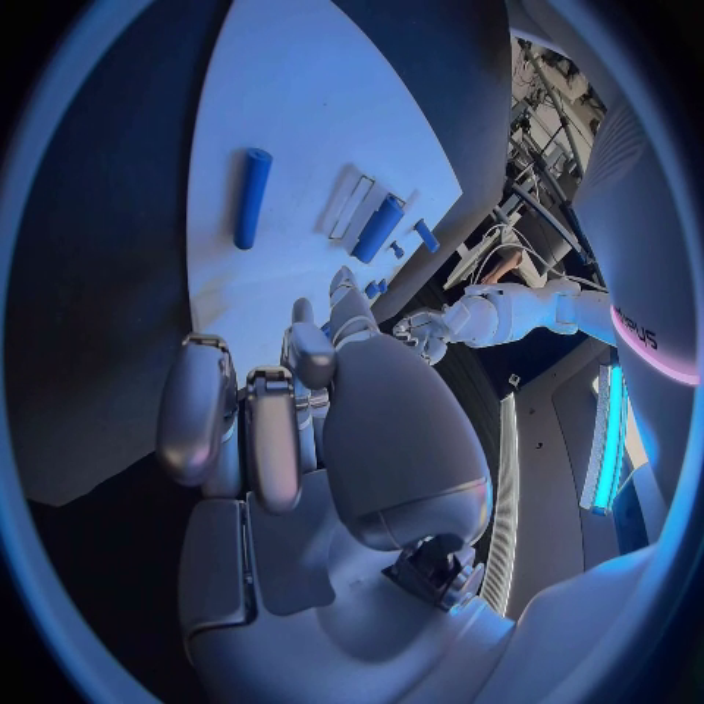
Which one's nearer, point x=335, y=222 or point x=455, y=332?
point x=335, y=222
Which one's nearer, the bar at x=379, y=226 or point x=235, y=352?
the bar at x=379, y=226
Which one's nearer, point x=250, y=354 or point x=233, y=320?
point x=233, y=320
